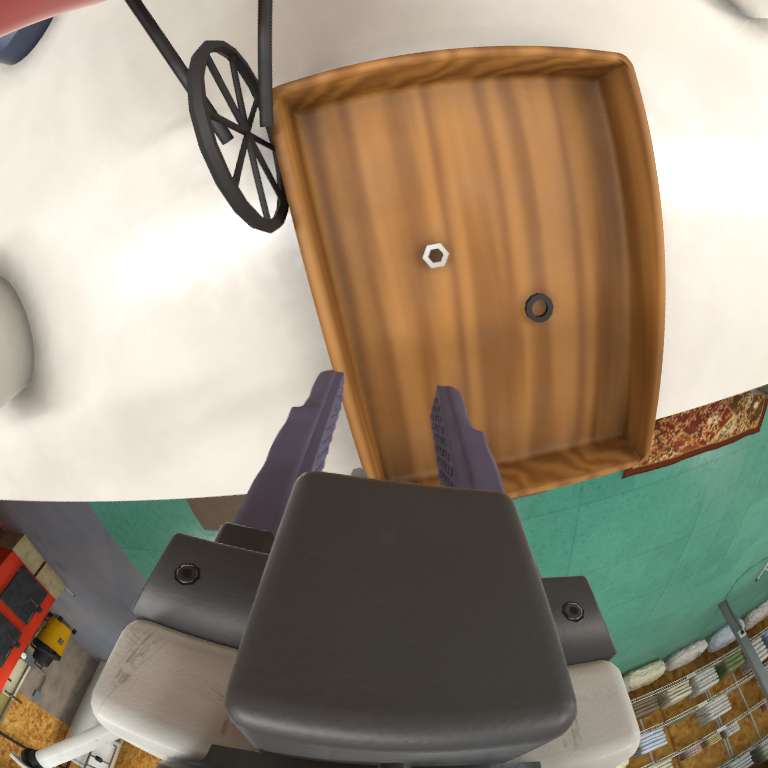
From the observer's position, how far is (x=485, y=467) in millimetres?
110

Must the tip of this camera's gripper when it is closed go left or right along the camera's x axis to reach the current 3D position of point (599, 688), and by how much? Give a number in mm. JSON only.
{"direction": "right", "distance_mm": 31}

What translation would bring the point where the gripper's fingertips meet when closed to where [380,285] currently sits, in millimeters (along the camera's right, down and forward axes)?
(-4, -74, 86)

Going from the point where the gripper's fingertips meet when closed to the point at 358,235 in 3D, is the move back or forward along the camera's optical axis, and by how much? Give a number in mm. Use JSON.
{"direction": "forward", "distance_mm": 72}

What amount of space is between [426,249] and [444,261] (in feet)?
0.05

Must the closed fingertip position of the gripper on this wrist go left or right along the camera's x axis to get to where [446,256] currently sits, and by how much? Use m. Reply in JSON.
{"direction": "right", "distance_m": 0.040}

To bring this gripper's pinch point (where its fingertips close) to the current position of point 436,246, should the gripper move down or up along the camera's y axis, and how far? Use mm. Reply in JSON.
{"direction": "up", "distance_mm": 96}

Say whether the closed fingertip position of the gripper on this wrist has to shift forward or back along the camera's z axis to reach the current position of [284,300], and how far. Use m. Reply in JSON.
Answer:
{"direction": "forward", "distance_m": 0.100}

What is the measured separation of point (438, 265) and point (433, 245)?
1.4 centimetres

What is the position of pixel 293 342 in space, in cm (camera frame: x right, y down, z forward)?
(-7.0, -3.2, 28.3)

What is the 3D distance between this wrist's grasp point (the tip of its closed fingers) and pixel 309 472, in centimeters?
12.0

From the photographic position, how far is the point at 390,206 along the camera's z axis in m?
0.23

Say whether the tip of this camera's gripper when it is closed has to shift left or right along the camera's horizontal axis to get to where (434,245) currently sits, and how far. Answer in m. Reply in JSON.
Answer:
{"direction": "right", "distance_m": 0.032}

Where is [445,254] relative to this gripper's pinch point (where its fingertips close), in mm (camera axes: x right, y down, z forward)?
(39, -92, 69)

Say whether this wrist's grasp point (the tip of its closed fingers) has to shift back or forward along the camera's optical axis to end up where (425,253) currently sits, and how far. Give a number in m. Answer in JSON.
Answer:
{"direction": "forward", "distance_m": 0.069}

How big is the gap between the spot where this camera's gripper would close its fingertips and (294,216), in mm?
119

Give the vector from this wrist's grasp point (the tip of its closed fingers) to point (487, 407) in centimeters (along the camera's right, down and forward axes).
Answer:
(8.1, 1.4, 12.3)

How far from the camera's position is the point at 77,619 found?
2.68 metres

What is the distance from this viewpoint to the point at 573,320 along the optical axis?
0.26 meters

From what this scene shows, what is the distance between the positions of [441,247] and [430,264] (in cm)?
1.4
